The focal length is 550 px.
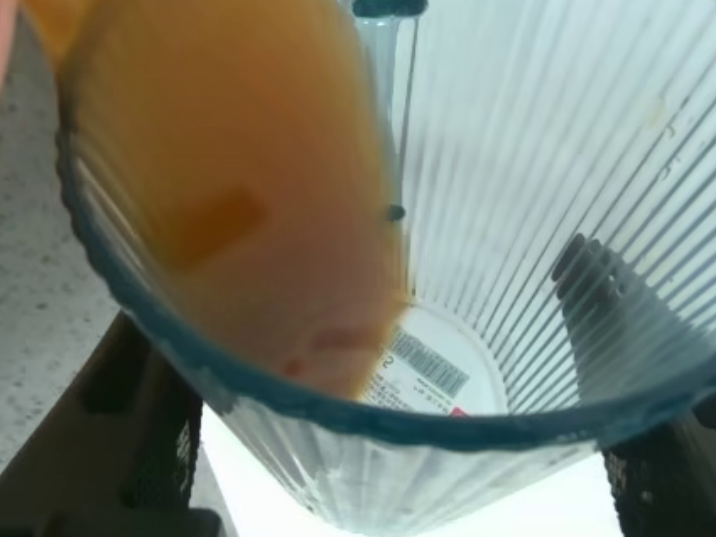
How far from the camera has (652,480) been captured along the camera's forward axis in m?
0.08

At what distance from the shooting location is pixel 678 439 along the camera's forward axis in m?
0.08

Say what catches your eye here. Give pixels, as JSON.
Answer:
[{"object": "ribbed cup", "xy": [620, 218]}]

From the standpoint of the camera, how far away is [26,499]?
6.4 centimetres

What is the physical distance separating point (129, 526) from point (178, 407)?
0.083 feet

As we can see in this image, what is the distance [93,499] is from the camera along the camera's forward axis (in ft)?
0.21

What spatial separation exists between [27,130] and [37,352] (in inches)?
3.44

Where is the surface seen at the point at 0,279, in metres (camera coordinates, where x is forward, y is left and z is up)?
(0.196, 0.131, -0.004)

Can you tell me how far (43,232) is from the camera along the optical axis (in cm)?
21.0

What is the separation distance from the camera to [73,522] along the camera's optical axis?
0.200 feet

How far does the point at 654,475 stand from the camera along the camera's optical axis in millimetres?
83

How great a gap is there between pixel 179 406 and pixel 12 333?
15.7cm

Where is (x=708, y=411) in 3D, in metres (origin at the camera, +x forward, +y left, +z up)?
(0.081, -0.052, -0.021)

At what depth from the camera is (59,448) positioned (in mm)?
70
